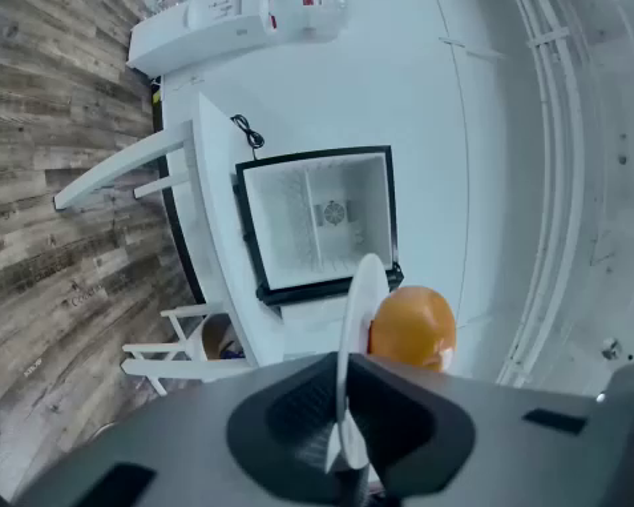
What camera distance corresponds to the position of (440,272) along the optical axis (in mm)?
1215

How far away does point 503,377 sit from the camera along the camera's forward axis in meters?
1.453

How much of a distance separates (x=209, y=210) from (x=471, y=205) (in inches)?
56.74

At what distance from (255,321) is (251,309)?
42mm

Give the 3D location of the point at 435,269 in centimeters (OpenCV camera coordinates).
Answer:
(79.7, 10.9, 120.8)

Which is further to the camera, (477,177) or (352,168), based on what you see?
(477,177)

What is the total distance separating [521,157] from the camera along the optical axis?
96.2cm

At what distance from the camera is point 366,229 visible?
32.05 inches

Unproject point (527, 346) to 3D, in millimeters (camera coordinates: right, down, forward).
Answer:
(1963, 907, 1182)

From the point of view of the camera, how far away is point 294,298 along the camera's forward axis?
63.0cm

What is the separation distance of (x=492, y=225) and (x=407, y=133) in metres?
0.930

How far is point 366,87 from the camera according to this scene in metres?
0.844

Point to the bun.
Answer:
(412, 328)

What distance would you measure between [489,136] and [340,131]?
1052mm

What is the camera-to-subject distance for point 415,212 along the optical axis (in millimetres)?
1087

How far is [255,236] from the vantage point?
599 mm

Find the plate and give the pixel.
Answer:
(356, 314)

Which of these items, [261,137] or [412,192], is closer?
[261,137]

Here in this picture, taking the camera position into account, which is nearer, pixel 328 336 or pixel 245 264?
pixel 245 264
